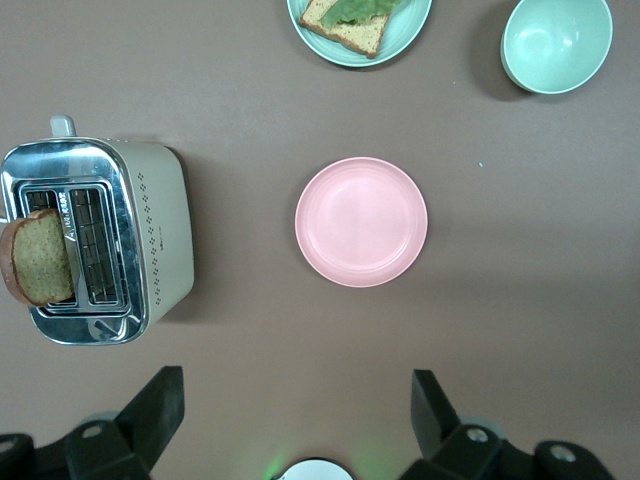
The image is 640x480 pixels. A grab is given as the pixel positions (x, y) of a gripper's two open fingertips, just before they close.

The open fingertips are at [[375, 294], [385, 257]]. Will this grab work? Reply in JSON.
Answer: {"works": false, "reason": "off_balance"}

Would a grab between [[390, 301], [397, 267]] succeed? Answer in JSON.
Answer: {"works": false, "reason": "finger_hits_object"}

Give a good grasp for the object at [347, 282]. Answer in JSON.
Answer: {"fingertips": [[294, 245], [316, 238]]}

